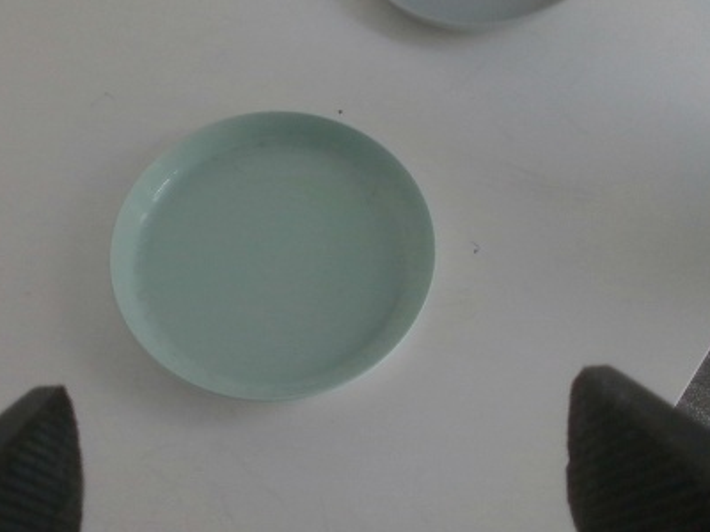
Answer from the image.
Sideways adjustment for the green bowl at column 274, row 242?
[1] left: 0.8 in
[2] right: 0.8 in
1
